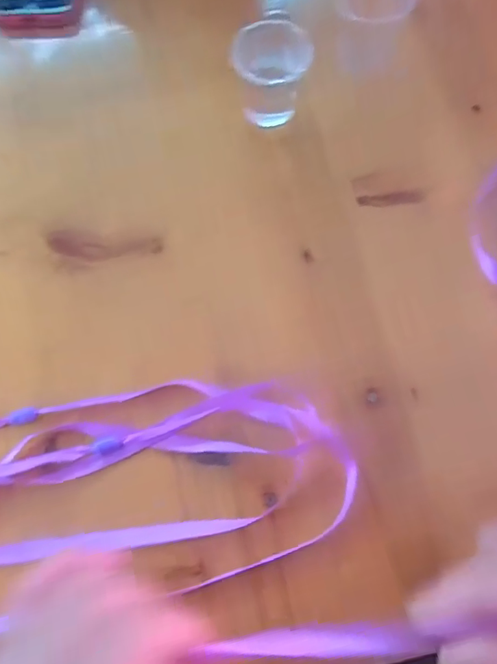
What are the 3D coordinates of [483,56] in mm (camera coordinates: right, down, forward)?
(177, -207, 354)

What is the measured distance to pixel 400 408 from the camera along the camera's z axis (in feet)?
0.914

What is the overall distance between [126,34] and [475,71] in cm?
26.8

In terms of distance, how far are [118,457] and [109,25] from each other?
33.1 cm

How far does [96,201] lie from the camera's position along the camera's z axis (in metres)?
0.327

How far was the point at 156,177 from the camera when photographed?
0.332m

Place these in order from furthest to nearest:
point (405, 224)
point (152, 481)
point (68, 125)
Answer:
point (68, 125) > point (405, 224) > point (152, 481)

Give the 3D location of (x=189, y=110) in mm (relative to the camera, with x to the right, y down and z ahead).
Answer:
(-44, -164, 348)

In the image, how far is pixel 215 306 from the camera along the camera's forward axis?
29.6 centimetres

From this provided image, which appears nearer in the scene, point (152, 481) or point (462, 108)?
point (152, 481)

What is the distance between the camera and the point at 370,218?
31.6cm

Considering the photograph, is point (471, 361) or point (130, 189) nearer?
point (471, 361)

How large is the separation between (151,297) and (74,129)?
0.485ft

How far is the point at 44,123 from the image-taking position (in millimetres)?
344

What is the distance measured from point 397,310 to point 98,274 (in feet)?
0.639

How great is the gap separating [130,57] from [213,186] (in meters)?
0.131

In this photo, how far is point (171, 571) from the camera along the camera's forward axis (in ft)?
0.813

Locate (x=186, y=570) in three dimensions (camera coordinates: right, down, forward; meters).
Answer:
(-0.033, 0.127, 0.250)

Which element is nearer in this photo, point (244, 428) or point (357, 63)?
point (244, 428)

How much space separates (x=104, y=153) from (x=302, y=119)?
0.146 metres

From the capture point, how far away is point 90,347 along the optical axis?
0.295 metres

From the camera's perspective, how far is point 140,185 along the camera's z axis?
0.331 metres

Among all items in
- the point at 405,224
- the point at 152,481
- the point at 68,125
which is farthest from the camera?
the point at 68,125
